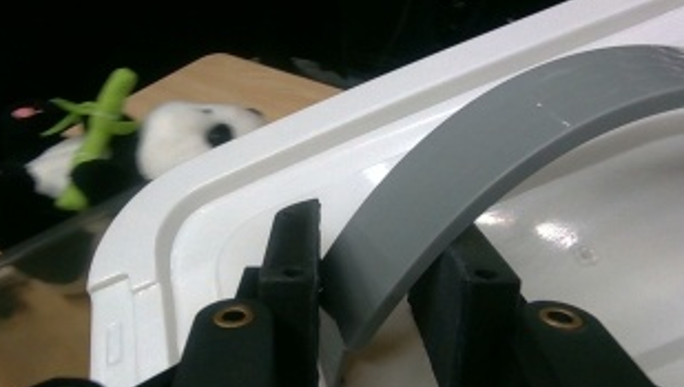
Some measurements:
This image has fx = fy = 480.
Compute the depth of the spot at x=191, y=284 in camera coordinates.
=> The spot at x=191, y=284 sits about 5.0 inches away.
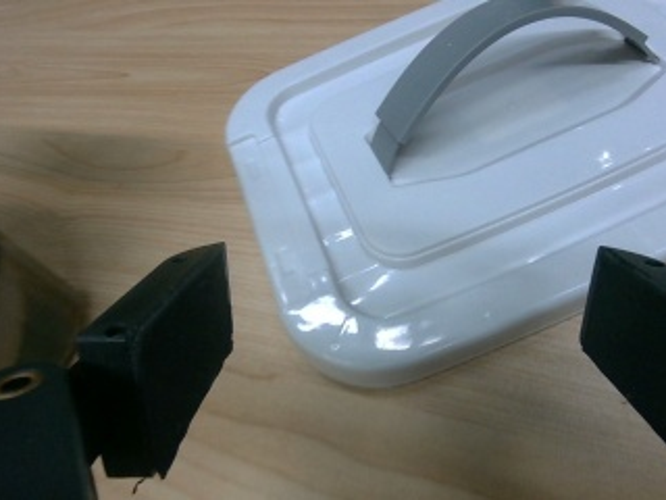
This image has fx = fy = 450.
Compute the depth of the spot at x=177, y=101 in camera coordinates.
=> The spot at x=177, y=101 sits about 10.2 inches away.
